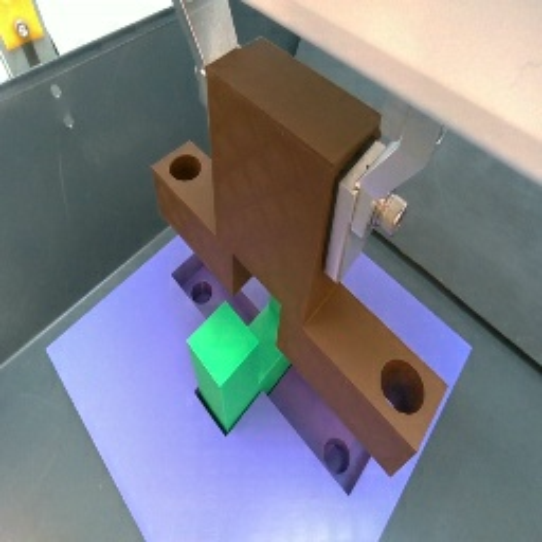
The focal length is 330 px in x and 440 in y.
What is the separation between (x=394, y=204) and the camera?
0.102 metres

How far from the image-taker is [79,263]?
1.036 ft

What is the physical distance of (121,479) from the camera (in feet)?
0.663

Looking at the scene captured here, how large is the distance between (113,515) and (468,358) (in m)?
0.320

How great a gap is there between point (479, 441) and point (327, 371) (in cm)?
20.9

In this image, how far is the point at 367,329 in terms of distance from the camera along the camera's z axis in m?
0.151

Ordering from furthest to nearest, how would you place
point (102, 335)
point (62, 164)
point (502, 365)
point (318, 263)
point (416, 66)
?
1. point (502, 365)
2. point (62, 164)
3. point (102, 335)
4. point (318, 263)
5. point (416, 66)

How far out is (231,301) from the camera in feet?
0.956

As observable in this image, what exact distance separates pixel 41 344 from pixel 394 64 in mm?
339

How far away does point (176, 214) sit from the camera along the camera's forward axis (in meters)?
0.198

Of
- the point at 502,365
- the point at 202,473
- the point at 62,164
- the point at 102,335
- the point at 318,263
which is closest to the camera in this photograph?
the point at 318,263

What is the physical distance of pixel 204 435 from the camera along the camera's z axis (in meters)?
0.216

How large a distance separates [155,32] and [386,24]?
0.957 ft

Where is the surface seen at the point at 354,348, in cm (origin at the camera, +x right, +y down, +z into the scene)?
(4.0, 2.6, 14.6)

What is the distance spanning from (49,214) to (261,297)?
0.634ft

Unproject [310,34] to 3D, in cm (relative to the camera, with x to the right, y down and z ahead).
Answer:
(1.2, -4.6, 8.5)

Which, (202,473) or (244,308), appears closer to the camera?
(202,473)

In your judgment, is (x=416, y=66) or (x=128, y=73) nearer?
(x=416, y=66)

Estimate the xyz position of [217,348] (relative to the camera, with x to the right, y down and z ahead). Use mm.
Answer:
(-27, 33, 188)

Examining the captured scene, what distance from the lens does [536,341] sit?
0.987 ft

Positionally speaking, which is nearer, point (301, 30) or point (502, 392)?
point (301, 30)

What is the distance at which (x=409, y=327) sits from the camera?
26.0 cm

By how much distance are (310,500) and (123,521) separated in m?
0.139
